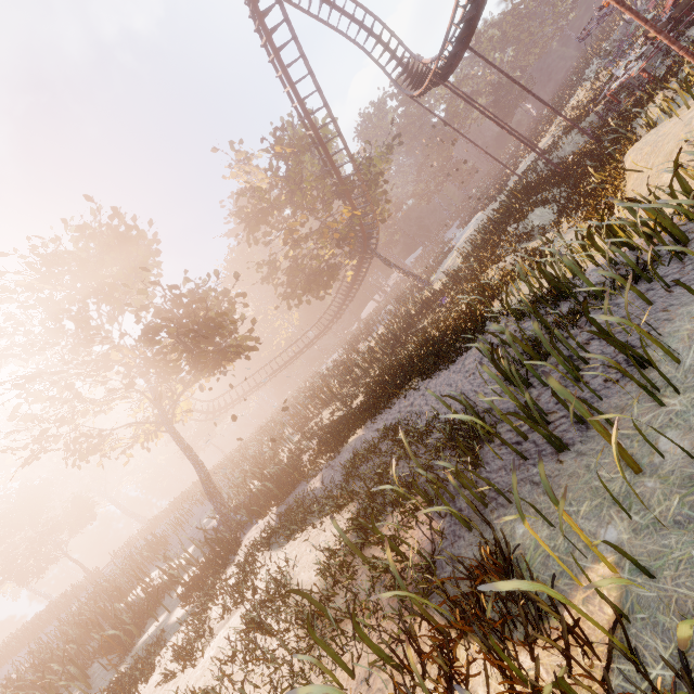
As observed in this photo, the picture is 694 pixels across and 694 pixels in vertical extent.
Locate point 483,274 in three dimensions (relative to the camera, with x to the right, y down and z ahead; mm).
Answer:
(5855, -3103, 14930)

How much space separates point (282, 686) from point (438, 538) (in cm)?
296

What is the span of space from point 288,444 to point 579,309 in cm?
1754

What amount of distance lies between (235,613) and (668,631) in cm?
849

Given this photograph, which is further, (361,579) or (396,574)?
(361,579)

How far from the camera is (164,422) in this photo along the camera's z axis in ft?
53.3

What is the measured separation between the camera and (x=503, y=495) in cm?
395

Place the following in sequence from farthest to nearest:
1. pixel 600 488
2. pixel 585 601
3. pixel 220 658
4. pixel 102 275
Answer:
pixel 102 275
pixel 220 658
pixel 600 488
pixel 585 601

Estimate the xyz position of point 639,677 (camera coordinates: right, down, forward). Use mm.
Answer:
(1753, 1981, 2082)

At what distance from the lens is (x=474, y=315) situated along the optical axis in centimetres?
1041

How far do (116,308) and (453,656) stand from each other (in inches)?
717

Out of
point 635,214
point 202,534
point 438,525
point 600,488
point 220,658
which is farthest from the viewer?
point 202,534

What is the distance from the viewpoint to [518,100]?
5441 centimetres

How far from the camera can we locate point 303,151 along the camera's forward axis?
28.8 meters

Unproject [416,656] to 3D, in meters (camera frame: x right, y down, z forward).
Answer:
(0.69, 3.05, 3.42)

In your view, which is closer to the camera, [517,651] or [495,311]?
[517,651]

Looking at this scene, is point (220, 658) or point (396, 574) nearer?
point (396, 574)

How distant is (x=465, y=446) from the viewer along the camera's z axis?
5293mm

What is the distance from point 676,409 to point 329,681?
450 cm

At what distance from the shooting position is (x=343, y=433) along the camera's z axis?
12.2 m

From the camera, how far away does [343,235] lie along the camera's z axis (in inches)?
1086

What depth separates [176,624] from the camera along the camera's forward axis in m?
10.3

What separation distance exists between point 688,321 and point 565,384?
148 cm
